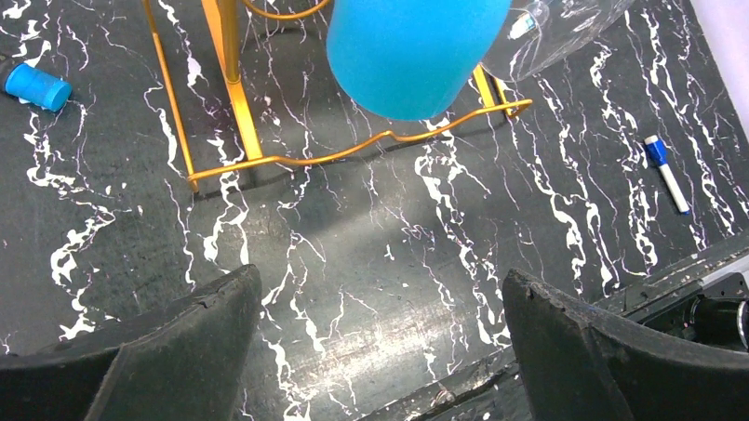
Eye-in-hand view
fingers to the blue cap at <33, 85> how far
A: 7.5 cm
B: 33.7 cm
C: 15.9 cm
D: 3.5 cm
B

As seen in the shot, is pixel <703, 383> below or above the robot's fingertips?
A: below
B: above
A

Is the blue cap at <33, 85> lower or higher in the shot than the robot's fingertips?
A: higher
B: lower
A

